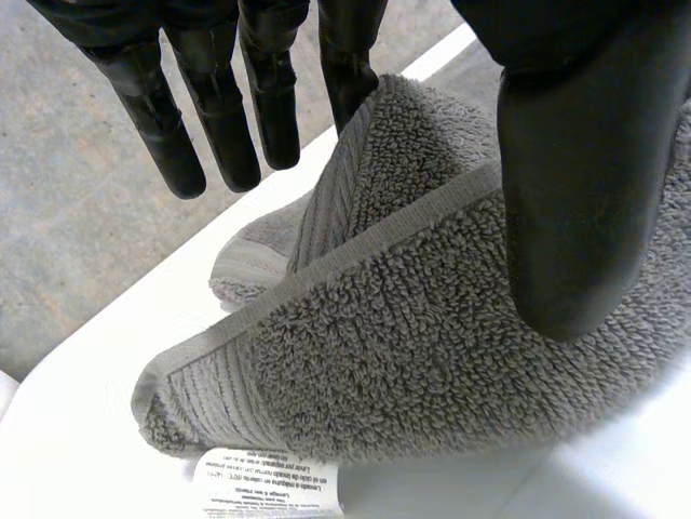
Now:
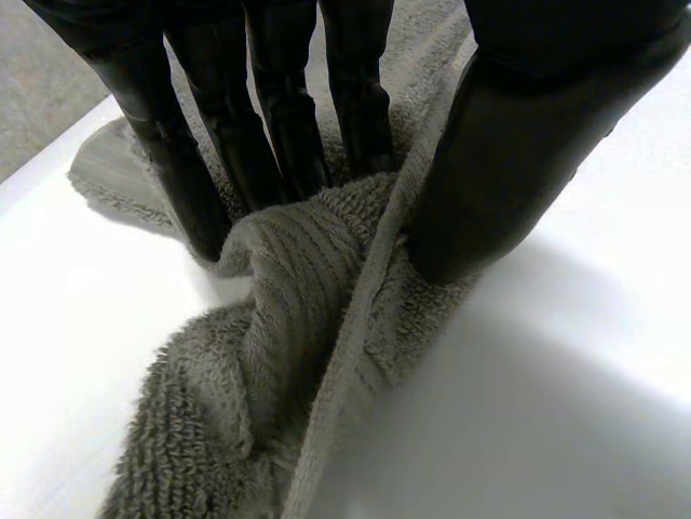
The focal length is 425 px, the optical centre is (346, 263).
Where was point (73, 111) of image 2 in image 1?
[197, 222]
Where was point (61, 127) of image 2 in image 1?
[185, 236]
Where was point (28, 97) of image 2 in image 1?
[162, 211]
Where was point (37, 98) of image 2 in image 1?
[168, 212]
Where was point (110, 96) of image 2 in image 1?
[231, 208]
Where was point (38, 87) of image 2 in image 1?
[171, 202]
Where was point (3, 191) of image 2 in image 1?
[128, 298]
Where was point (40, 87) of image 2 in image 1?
[173, 201]
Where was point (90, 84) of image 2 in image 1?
[214, 198]
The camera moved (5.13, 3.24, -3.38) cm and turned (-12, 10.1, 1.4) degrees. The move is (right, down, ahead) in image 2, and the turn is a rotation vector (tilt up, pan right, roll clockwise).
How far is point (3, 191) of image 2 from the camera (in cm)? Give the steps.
Same point in image 1: (128, 298)
Lens distortion: small
Without the rotation = (128, 298) rotated by (12, -10.1, -1.4) degrees = (22, 214)
Parallax in y = 214 − 191 = 23 px
Pixels from centre = 214 − 263 = -49 px
Depth = (focal length × move down − pixels from centre × move ahead) / parallax = (425 × 3.24 − (-49) × (-3.38)) / 23 = (1377 − 165.62) / 23 = 1211.38 / 23 = 52.7 cm
